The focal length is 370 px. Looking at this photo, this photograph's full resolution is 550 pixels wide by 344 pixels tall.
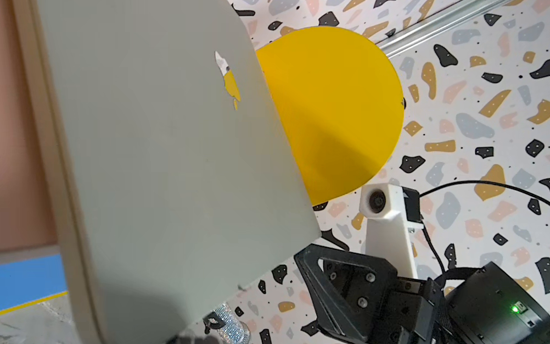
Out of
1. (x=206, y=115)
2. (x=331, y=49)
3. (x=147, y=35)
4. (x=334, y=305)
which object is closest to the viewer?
(x=147, y=35)

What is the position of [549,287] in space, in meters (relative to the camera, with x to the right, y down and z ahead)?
(0.413, 0.163, 0.695)

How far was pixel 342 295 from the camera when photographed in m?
0.310

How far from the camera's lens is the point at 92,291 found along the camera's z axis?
0.070m

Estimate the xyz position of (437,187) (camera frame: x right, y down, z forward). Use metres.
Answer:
(0.276, 0.023, 0.741)

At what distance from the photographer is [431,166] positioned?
75.1 centimetres

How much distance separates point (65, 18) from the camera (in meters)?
0.082

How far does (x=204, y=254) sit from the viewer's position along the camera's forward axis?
0.385ft

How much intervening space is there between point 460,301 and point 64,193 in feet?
1.205

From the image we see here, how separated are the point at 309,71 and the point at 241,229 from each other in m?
0.327

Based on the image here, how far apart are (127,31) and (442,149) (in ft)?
2.362

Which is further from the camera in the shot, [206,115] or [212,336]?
[206,115]

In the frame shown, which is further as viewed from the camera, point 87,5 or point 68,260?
point 87,5

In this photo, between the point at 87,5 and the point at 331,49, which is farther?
the point at 331,49

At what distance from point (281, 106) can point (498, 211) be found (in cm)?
46.4

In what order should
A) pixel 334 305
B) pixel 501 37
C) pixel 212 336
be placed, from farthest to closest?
pixel 501 37
pixel 334 305
pixel 212 336

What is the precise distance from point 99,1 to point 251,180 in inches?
4.56

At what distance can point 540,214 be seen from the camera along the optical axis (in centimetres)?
70.5

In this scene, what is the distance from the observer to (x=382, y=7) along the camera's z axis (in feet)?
2.177

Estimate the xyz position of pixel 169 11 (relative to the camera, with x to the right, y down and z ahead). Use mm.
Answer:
(-50, -70, 163)

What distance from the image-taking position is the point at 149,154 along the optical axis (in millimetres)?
102

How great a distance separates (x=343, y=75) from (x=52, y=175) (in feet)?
1.329

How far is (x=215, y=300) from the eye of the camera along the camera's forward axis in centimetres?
11.5
